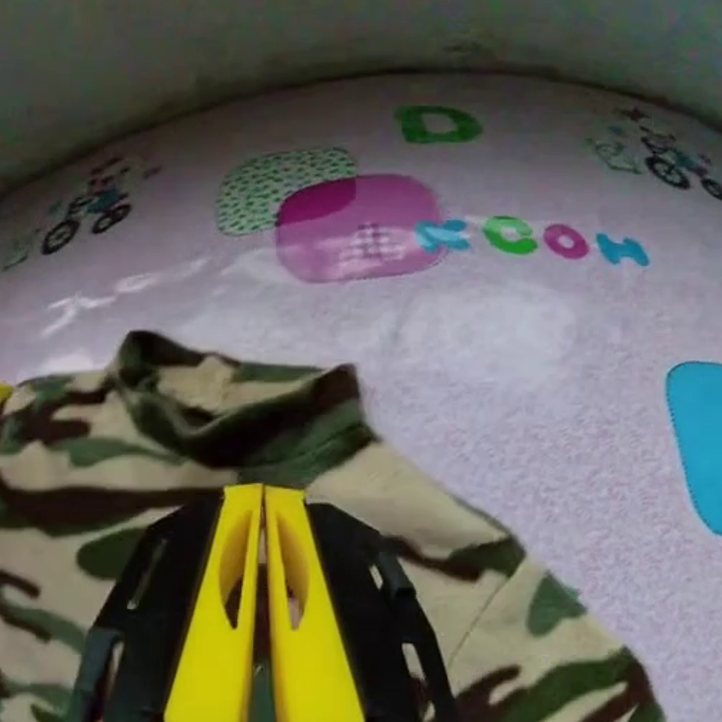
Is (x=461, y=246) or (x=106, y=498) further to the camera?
(x=461, y=246)

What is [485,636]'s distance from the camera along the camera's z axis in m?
0.161

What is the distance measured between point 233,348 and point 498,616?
0.730 feet

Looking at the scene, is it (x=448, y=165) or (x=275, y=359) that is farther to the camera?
(x=448, y=165)

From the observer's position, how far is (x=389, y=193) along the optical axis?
0.325 m

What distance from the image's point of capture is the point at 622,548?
0.615ft

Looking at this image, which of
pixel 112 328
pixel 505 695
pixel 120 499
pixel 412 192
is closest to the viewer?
pixel 505 695

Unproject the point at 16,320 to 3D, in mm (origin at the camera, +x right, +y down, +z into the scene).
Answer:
(-328, -64, 303)

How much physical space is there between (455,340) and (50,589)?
0.308 metres

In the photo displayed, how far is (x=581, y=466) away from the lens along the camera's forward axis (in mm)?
211

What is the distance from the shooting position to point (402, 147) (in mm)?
360

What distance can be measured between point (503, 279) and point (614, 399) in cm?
10.5

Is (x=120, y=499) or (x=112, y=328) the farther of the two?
(x=112, y=328)

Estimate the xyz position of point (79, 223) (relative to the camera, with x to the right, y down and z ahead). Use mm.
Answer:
(-286, -170, 361)

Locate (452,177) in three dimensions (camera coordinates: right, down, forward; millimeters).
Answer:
(81, -156, 334)

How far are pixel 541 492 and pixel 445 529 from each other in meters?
0.062

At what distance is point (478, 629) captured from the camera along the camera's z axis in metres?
0.163

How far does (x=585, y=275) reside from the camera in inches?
11.03

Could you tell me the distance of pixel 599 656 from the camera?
14.4cm

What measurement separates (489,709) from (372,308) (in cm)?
23.8

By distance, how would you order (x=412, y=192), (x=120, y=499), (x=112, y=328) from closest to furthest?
(x=120, y=499) < (x=112, y=328) < (x=412, y=192)

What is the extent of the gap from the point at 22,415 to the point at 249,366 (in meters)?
0.183

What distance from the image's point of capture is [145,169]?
0.392 metres
